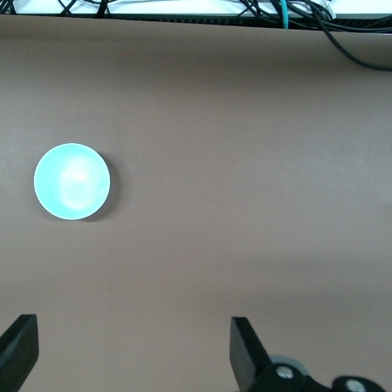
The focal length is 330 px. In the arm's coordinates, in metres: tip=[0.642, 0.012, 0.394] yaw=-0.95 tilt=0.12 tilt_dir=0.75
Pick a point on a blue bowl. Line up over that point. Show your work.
Blue bowl: at (72, 181)
Going straight down, the gripper lands at: (154, 240)
Offset right in the picture ≈ -0.136 m
Offset up in the picture ≈ 0.102 m
Picture right, in the arm's axes = (cos(yaw), sin(yaw)) = (cos(-0.95), sin(-0.95)) = (0.582, -0.813)
Picture up, in the arm's axes = (-sin(yaw), cos(yaw)) = (0.813, 0.582)
Move = offset right × picture right + offset up × picture up = -0.136 × (0.582, -0.813) + 0.102 × (0.813, 0.582) = (0.004, 0.170) m
New position = tip + move = (0.642, 0.012) + (0.004, 0.170) = (0.646, 0.182) m
Distance to move = √(0.004² + 0.170²) = 0.170 m
Lined up before moving (within 0.02 m)? 0.170 ≥ 0.02, so no
